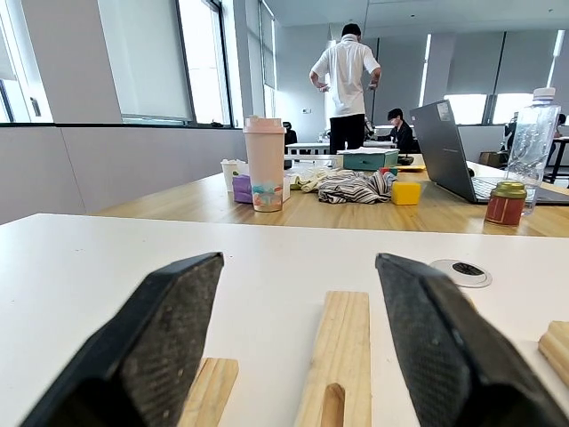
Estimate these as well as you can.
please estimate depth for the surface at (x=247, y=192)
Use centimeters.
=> ~61.5 centimeters
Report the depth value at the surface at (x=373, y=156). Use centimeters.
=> ~96.0 centimeters
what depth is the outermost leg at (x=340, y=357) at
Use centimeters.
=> ~16.0 centimeters
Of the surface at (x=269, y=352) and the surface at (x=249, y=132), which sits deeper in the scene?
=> the surface at (x=249, y=132)
